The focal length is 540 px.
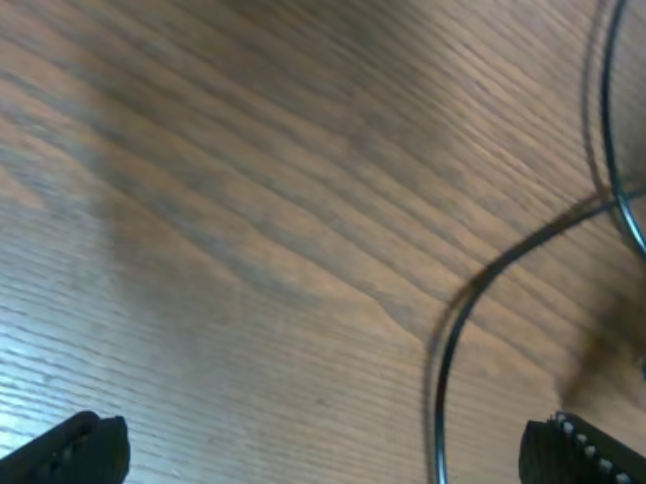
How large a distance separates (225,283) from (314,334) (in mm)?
43

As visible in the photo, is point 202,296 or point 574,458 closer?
point 574,458

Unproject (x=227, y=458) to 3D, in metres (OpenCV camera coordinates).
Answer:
(-0.038, 0.085, 0.208)

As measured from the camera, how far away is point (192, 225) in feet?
0.65

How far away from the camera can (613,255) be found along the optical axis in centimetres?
27.6

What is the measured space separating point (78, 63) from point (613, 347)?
281 mm

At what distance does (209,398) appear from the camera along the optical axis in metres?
0.20

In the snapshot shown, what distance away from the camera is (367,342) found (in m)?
0.23

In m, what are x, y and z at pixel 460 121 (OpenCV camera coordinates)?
(0.060, -0.053, 0.237)

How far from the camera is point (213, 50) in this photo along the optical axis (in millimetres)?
197

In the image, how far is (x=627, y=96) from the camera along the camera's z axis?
0.27 metres

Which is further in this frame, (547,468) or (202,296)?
(202,296)

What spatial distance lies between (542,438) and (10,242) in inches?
6.62

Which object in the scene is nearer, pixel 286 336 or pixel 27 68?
pixel 27 68

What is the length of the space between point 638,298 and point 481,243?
0.359 feet

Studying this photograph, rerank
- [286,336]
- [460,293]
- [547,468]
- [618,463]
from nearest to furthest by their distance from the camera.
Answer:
[618,463] → [547,468] → [286,336] → [460,293]

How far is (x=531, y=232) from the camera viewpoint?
25.5cm

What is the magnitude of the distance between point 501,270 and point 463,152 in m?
0.06

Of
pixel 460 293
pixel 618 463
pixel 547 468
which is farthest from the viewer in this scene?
pixel 460 293

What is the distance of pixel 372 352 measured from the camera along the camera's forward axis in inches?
8.99

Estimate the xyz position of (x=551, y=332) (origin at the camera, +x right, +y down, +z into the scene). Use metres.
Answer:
(0.113, 0.045, 0.264)

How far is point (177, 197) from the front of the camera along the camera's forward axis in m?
0.20

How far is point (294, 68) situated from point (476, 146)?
0.293 feet
